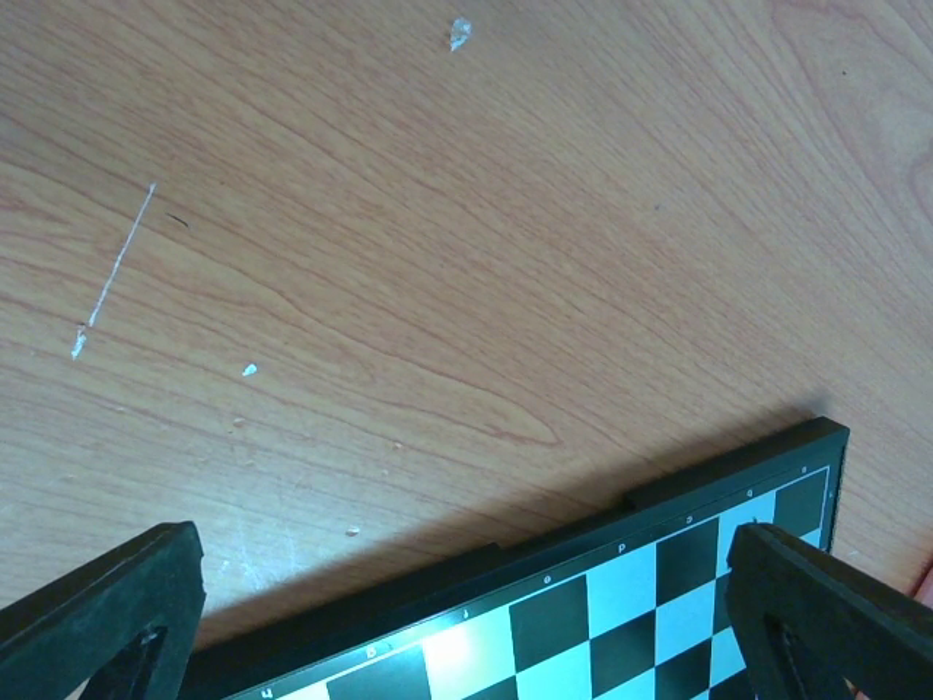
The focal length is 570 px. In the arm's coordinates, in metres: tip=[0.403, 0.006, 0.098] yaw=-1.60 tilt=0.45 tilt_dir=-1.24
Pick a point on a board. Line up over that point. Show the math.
Board: at (623, 619)
Going straight down, the gripper lands at: (348, 398)
Offset right in the picture: about 0.097 m
Offset up in the picture: about -0.101 m
Picture right, in the arm's axes = (cos(yaw), sin(yaw)) = (cos(-1.60), sin(-1.60)) = (-0.029, -1.000)
Picture up, in the arm's axes = (-sin(yaw), cos(yaw)) = (1.000, -0.029)
Move = offset right * picture right + offset up * picture up = 0.097 * (-0.029, -1.000) + (-0.101) * (1.000, -0.029) = (-0.104, -0.094) m
Goal = tip + move = (0.403, 0.006) + (-0.104, -0.094) = (0.299, -0.088) m
Length of the move = sqrt((-0.104)^2 + (-0.094)^2) = 0.140 m
Lined up already (within 0.02 m)? 0.140 >= 0.02, so no
